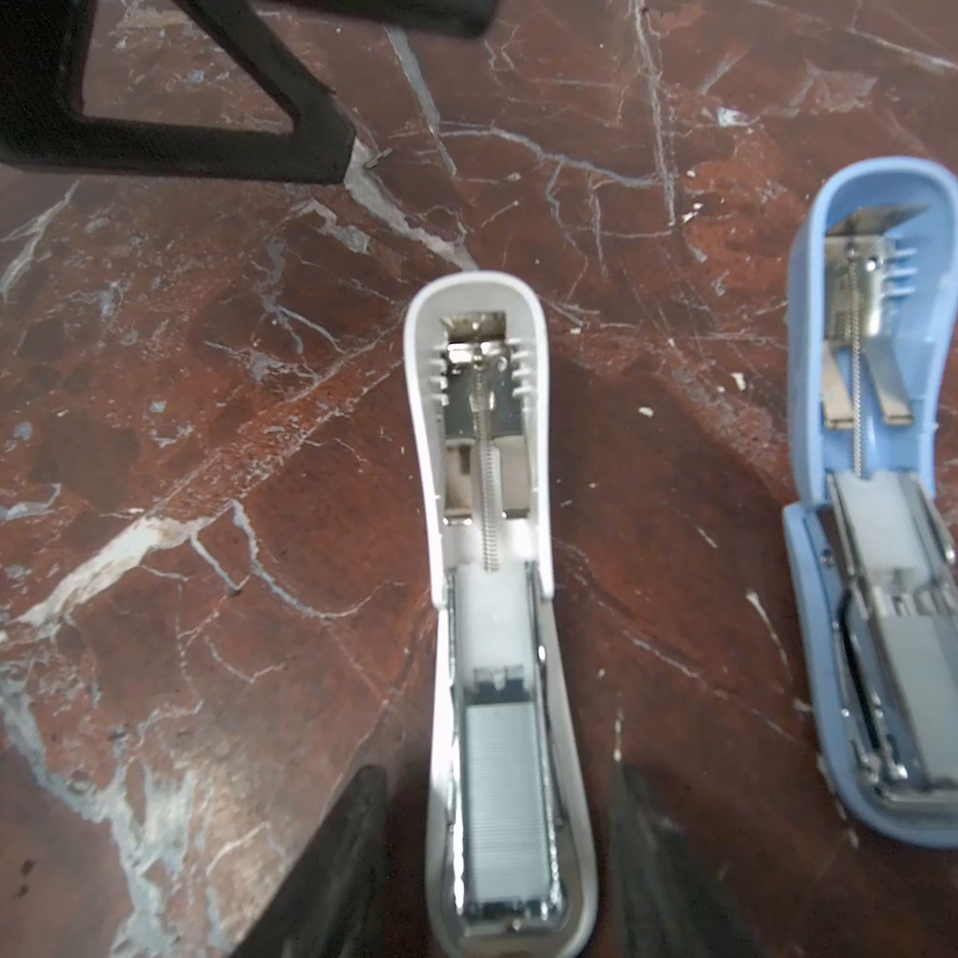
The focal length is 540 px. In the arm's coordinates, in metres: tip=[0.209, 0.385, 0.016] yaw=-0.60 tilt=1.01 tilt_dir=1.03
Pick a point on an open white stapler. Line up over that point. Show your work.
Open white stapler: at (490, 579)
Spot straight below the gripper: (483, 791)
Offset right in the image: about 0.002 m
Offset up in the image: about 0.032 m
Image right, in the arm's axes = (cos(yaw), sin(yaw)) = (cos(-0.60), sin(-0.60)) = (0.825, -0.565)
Image up, in the arm's axes = (-sin(yaw), cos(yaw)) = (0.565, 0.825)
Move = offset right * image right + offset up * image up = 0.002 * (0.825, -0.565) + 0.032 * (0.565, 0.825) = (0.020, 0.025) m
Target = tip + move = (0.209, 0.385) + (0.020, 0.025) = (0.229, 0.410) m
Distance to move = sqrt(0.020^2 + 0.025^2) = 0.032 m
Lined up before moving (within 0.02 m)? 0.032 >= 0.02, so no
